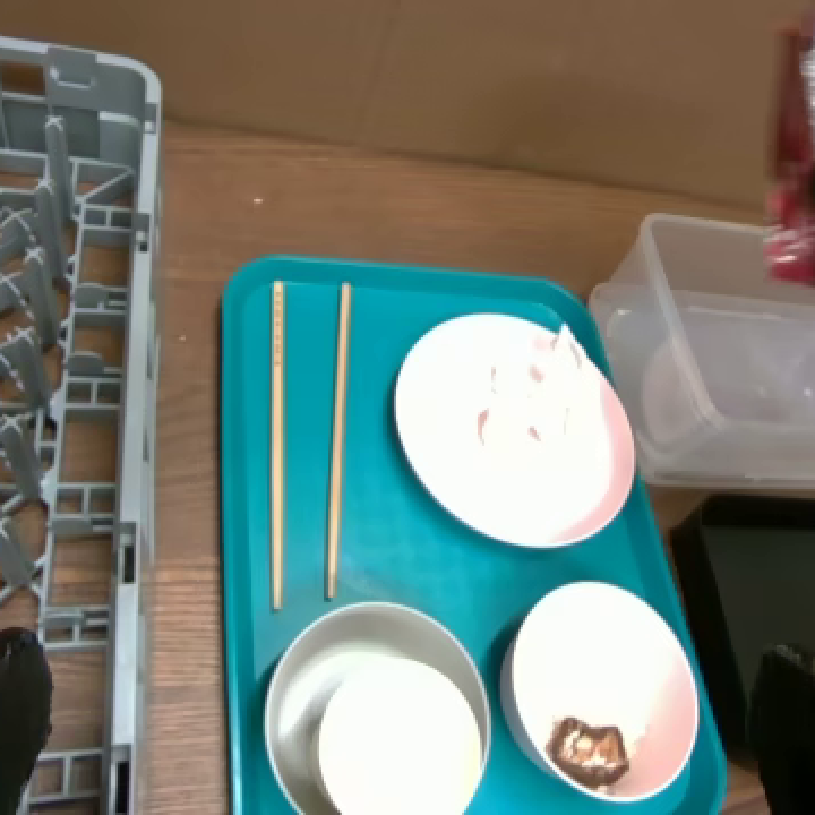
Q: lateral offset of the white plate located at (x=539, y=499) from the end effector's fingertips.
right 9.7 cm

How much approach distance remains between the fingertips and the white plate located at (x=539, y=499)?
36.9 cm

